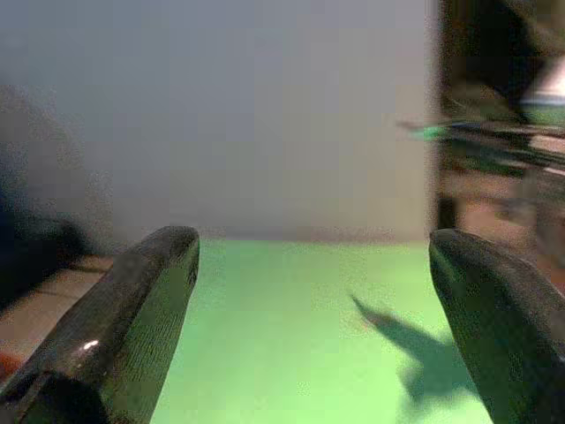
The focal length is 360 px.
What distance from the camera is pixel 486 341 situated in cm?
7.3

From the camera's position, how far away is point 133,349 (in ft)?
0.206

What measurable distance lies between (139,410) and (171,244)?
0.113 ft

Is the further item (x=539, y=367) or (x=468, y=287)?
(x=468, y=287)

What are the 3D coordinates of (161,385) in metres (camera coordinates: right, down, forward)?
(-0.028, 0.038, 0.080)

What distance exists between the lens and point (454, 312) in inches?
3.42

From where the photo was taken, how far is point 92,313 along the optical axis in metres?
0.061

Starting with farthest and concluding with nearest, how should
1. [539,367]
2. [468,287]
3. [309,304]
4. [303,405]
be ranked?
[309,304] > [303,405] > [468,287] > [539,367]

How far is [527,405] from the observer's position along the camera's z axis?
0.061 m

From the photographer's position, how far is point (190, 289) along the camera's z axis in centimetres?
9.7

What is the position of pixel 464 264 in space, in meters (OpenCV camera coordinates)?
(0.041, 0.011, 0.083)

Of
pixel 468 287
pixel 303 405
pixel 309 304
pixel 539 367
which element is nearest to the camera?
pixel 539 367

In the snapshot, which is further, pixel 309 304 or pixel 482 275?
pixel 309 304

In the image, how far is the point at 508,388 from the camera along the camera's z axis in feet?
0.217

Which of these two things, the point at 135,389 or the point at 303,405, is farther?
the point at 303,405

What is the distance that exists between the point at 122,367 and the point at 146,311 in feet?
0.034

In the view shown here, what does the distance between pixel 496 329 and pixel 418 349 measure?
1.343 feet

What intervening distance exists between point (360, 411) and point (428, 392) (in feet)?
0.255

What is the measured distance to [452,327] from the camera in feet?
0.288

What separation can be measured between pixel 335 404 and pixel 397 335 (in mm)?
129

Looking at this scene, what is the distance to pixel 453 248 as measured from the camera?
89mm

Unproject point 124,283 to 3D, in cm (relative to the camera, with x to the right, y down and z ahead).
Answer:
(-3.1, 1.2, 6.7)

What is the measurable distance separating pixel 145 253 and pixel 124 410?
30 mm
